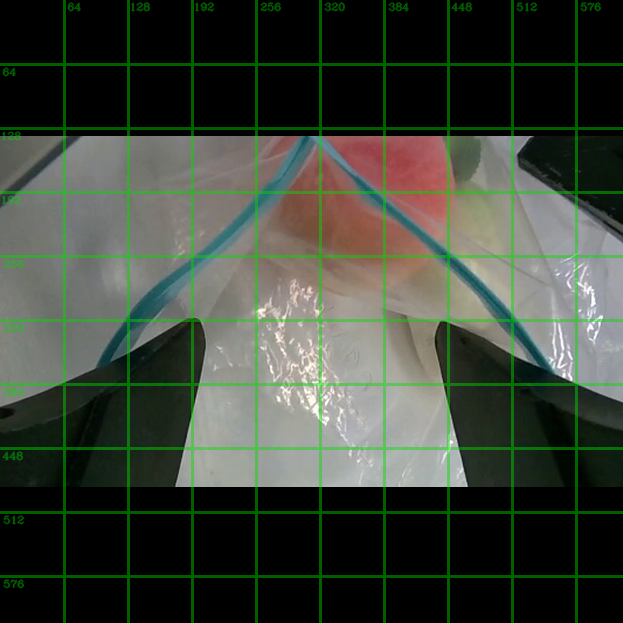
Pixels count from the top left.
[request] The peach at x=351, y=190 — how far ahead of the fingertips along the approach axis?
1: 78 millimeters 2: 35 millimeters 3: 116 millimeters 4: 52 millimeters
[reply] 4
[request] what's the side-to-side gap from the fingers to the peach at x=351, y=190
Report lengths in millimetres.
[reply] right 10 millimeters
